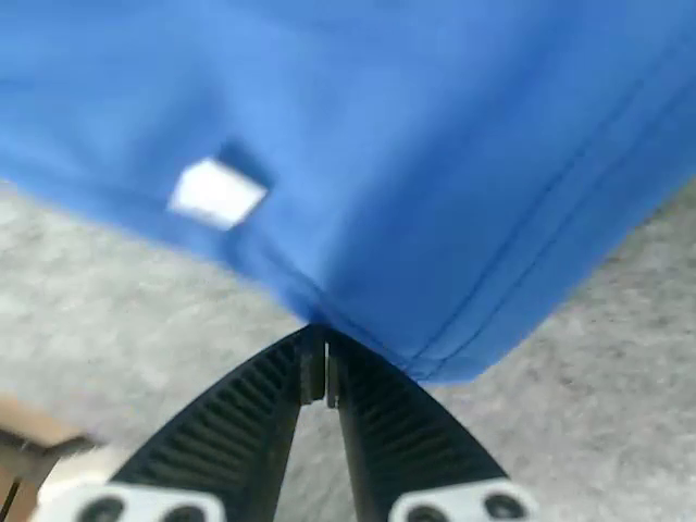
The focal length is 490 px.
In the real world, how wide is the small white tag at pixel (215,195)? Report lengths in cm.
1.7 cm
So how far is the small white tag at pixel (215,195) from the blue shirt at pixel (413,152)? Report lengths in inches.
1.9 in
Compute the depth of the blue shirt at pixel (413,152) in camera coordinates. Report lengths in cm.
10.4 cm
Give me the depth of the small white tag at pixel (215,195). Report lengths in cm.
11.8 cm
